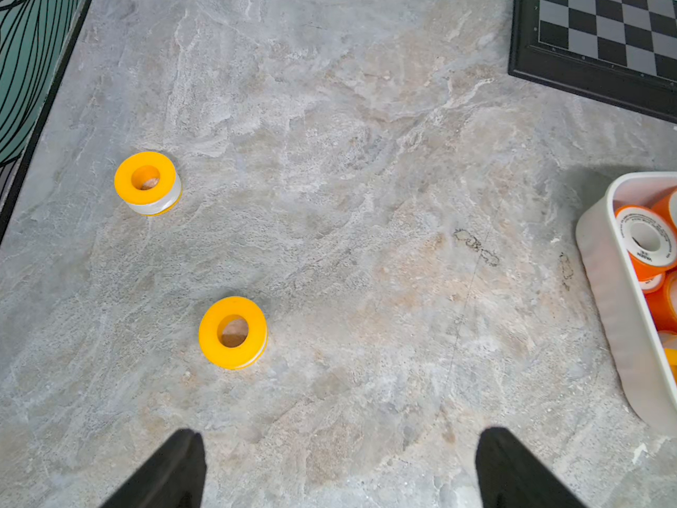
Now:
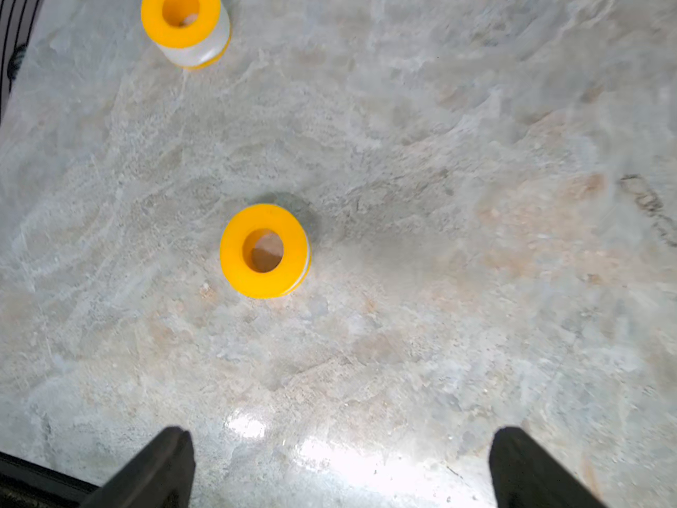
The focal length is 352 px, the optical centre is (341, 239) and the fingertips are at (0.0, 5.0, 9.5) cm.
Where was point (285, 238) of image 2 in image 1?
[248, 318]
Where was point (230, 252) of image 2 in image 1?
[208, 339]
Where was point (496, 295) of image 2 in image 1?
[400, 323]
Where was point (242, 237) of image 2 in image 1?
[215, 325]
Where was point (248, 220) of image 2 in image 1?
[218, 311]
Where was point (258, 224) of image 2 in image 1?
[226, 313]
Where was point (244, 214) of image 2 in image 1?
[214, 307]
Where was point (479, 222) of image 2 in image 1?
[378, 278]
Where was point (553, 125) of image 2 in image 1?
[407, 209]
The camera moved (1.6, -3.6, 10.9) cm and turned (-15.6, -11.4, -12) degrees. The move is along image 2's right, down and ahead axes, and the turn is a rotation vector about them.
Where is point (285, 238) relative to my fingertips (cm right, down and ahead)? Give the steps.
In image 1: (248, 318)
Lens distortion: small
Corrected for the turn = (248, 318) rotated by (15.6, 11.4, 12) degrees = (317, 207)
Shift in x = 317 − 285 = 32 px
Pixels from centre = 317 − 341 = -24 px
Depth = (focal length × move right − pixels from centre × move ahead) / shift = (352 × 1.6 − (-24) × 10.9) / 32 = (563.2 − (-261.6)) / 32 = 824.8 / 32 = 25.8 cm
Right of the camera = (x − centre x) × depth / focal length = (285 − 341) × 25.8 / 352 = -4.1 cm
Down from the camera = (y − centre y) × depth / focal length = (238 − 239) × 25.8 / 352 = -0.1 cm
Offset = (right, down, depth) − fingertips = (-4.1, -0.1, 25.8) − (0.0, 5.0, 9.5) = (-4.1, -5.1, 16.3) cm
Between the fingers? no
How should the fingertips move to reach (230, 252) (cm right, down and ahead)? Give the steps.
In image 1: (208, 339)
Lens distortion: small
Corrected for the turn = (208, 339) rotated by (15.6, 11.4, 12) degrees = (279, 218)
Shift in x = 279 − 230 = 49 px
Pixels from centre = 279 − 341 = -62 px
Depth = (focal length × move right − pixels from centre × move ahead) / shift = (352 × 1.6 − (-62) × 10.9) / 49 = (563.2 − (-675.8)) / 49 = 1239 / 49 = 25.3 cm
Right of the camera = (x − centre x) × depth / focal length = (230 − 341) × 25.3 / 352 = -8.0 cm
Down from the camera = (y − centre y) × depth / focal length = (252 − 239) × 25.3 / 352 = 0.9 cm
Offset = (right, down, depth) − fingertips = (-8.0, 0.9, 25.3) − (0.0, 5.0, 9.5) = (-8.0, -4.1, 15.8) cm
Between the fingers? no
